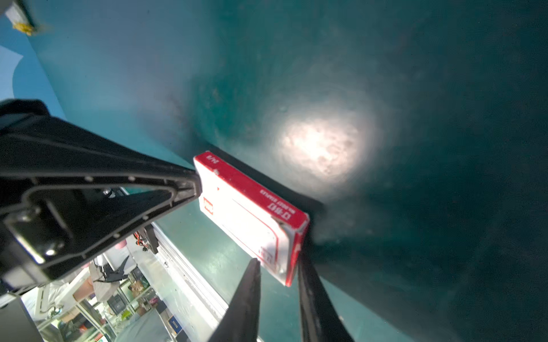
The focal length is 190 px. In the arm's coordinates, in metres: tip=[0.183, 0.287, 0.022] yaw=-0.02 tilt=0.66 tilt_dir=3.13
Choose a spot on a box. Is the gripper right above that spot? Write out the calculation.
Box: pixel (265, 225)
Spot straight below the gripper: (273, 266)
Offset right in the image ≈ -0.003 m
Offset up in the image ≈ 0.024 m
Image right, in the arm's axes = (cos(yaw), sin(yaw)) = (cos(-0.02), sin(-0.02)) = (1.000, -0.020)
Image up, in the arm's axes = (-sin(yaw), cos(yaw)) = (0.020, 1.000)
Move = offset right * image right + offset up * image up = -0.003 * (1.000, -0.020) + 0.024 * (0.020, 1.000) = (-0.003, 0.024) m
Goal = tip + move = (0.183, 0.287) + (-0.003, 0.024) = (0.180, 0.311) m
Distance to move = sqrt((-0.003)^2 + 0.024^2) = 0.024 m
Lined up (within 0.02 m)? 0.024 >= 0.02, so no
